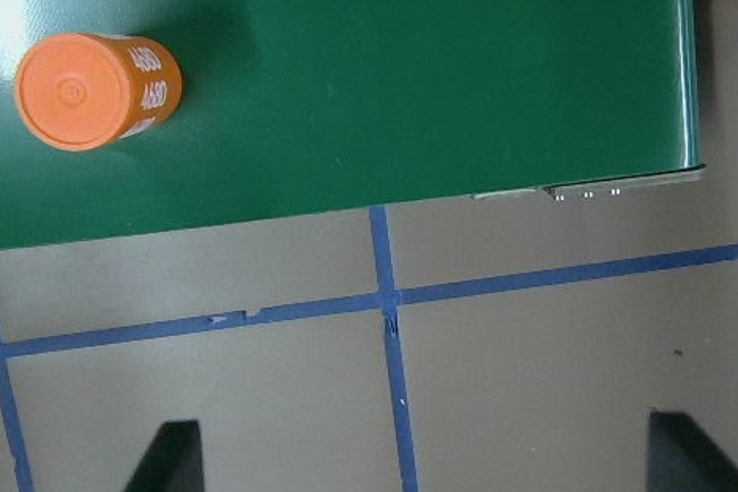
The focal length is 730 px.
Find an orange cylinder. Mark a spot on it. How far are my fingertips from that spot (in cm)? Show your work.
Where the fingertips would meet: at (419, 432), depth ≈ 16.0 cm
Orange cylinder: at (90, 90), depth ≈ 29.2 cm
Forward = object depth − fingertip depth = 29.2 − 16.0 = 13.2 cm
Right of the fingertips ≈ -12.1 cm
Down from the fingertips ≈ -8.9 cm
Total distance = √(forward² + right² + down²) = √(13.2² + (-12.1)² + (-8.9)²) = 20.0 cm
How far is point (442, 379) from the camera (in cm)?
46.2
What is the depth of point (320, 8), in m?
0.36
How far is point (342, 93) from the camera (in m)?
0.36
